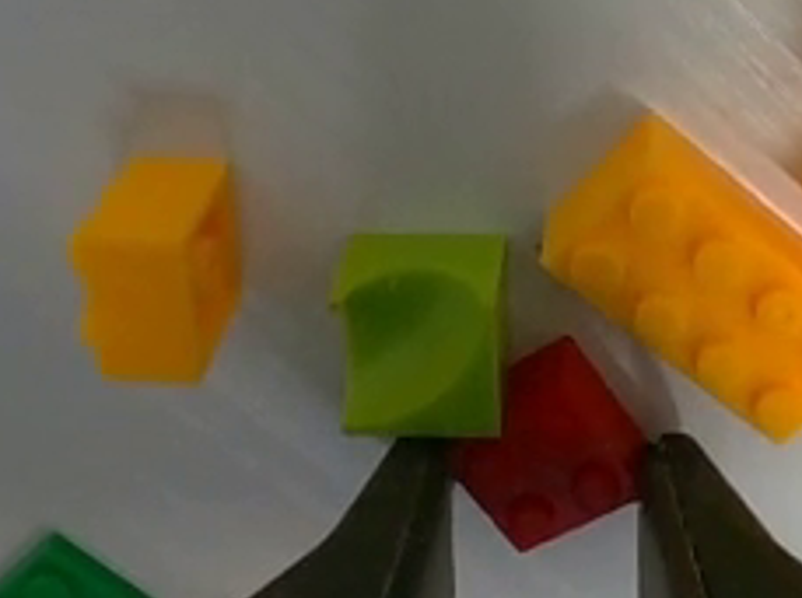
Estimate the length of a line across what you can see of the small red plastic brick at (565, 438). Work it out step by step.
Actual size ≈ 1.8 cm
Opposite edges: (480, 502), (618, 399)
Apparent size = √((618 − 480)² + (502 − 399)²) = 172 px
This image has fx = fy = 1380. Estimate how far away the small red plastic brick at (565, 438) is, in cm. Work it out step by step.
Depth = focal length × actual size ÷ apparent size = 1380 × 1.8 ÷ 172 = 14.4 cm
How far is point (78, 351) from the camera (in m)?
0.145
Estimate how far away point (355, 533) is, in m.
0.110
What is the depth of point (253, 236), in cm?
13.8
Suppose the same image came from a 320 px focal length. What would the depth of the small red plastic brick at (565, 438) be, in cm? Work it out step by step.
Depth = focal length × actual size ÷ apparent size = 320 × 1.8 ÷ 172 = 3.3 cm
